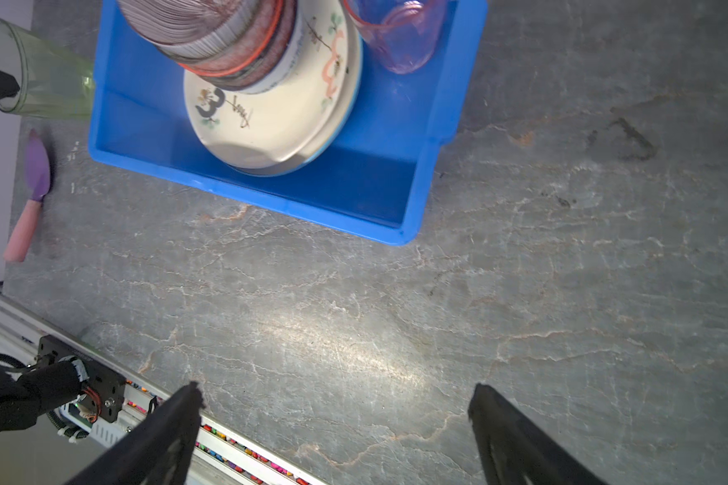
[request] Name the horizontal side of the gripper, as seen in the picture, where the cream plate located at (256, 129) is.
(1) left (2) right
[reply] (1) left
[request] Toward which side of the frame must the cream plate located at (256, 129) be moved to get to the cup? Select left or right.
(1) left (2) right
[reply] (1) left
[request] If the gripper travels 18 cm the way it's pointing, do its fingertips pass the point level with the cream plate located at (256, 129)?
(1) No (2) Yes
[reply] (1) No
